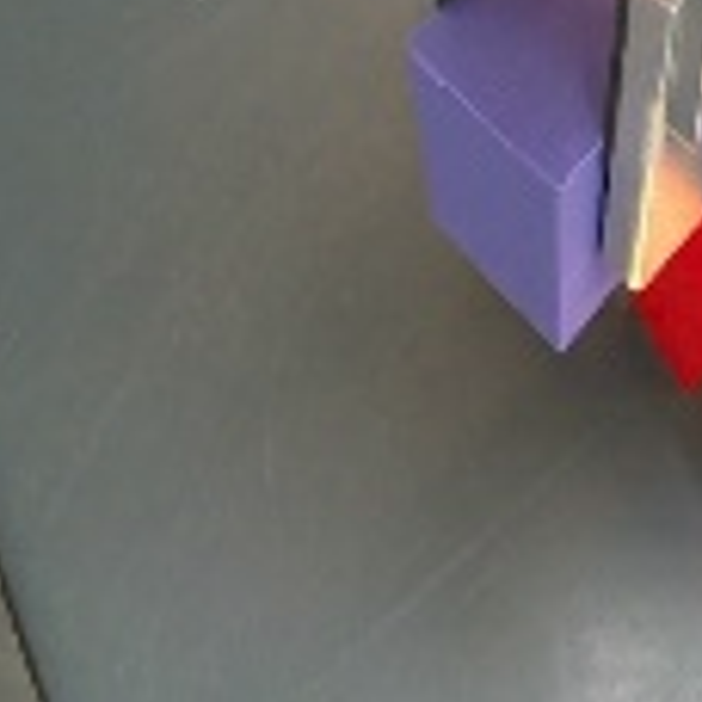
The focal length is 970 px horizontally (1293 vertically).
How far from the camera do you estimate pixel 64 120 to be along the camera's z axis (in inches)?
14.40

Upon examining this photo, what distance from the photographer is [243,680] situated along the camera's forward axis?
31.2cm

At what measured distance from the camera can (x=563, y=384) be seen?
0.313 meters

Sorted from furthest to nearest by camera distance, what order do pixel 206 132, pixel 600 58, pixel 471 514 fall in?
pixel 206 132
pixel 471 514
pixel 600 58

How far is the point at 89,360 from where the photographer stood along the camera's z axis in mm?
345

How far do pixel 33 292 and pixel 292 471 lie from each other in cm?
10.5

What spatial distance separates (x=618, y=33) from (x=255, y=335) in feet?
0.726

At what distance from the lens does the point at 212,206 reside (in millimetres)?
349

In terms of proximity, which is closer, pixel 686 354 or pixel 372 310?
pixel 686 354

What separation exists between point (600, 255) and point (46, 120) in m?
0.265

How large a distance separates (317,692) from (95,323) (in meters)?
0.122

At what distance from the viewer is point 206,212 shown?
34.8 centimetres

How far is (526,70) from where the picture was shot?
145 mm

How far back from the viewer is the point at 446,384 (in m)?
0.320

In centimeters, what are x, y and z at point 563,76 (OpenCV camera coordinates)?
(3.2, -3.1, 14.4)

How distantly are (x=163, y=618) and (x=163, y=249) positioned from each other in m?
0.095

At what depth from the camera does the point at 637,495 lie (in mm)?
301

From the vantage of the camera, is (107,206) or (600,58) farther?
(107,206)

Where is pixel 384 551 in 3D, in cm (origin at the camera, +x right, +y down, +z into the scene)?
(1.2, 4.8, 31.3)

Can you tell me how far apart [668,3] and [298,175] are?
0.783 feet

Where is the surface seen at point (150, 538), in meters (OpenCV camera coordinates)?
(-0.063, 0.046, 0.327)

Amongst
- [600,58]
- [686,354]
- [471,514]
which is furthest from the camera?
[471,514]

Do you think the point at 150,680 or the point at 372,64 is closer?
the point at 150,680
